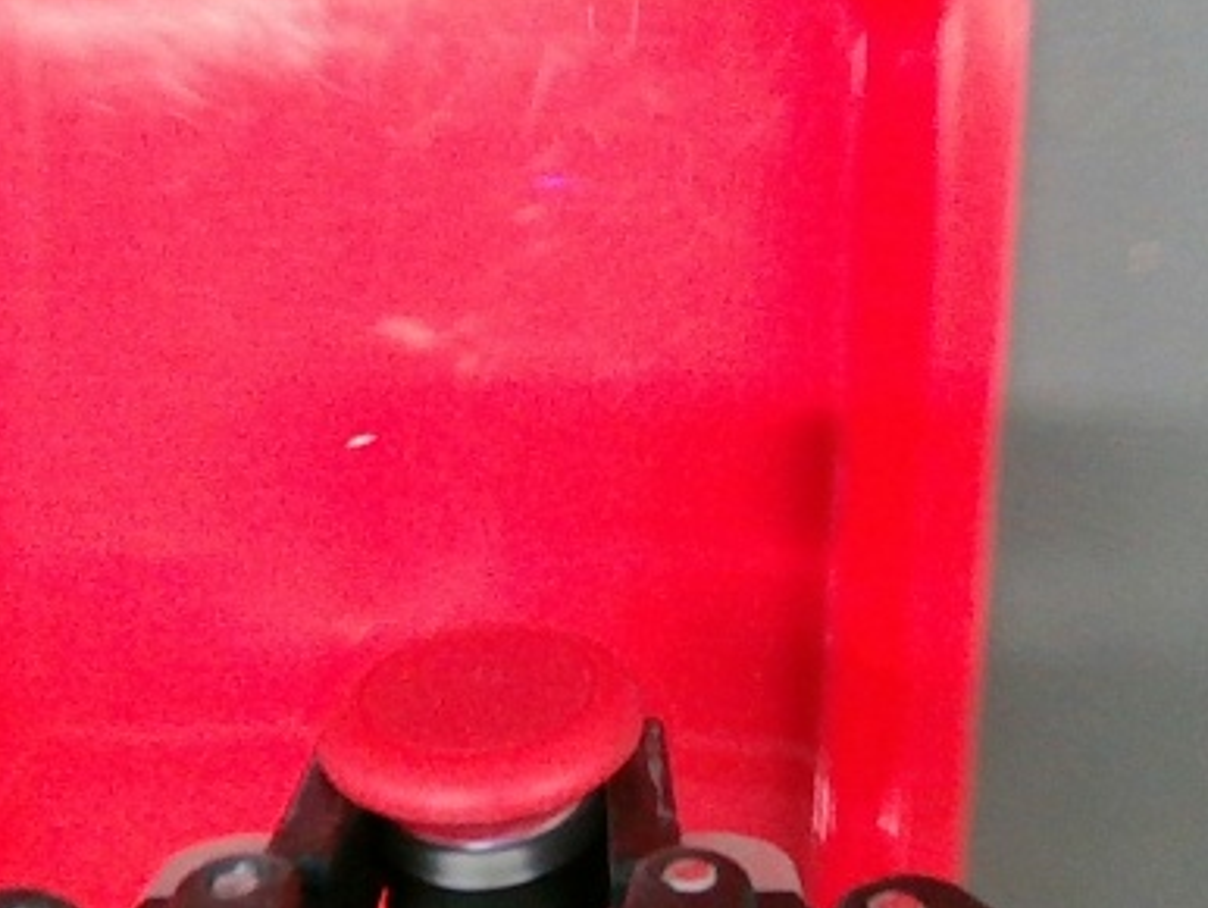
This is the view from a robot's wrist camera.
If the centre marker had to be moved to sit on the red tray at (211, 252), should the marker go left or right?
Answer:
Left
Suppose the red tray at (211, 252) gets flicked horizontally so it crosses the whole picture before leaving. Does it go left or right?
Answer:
Right
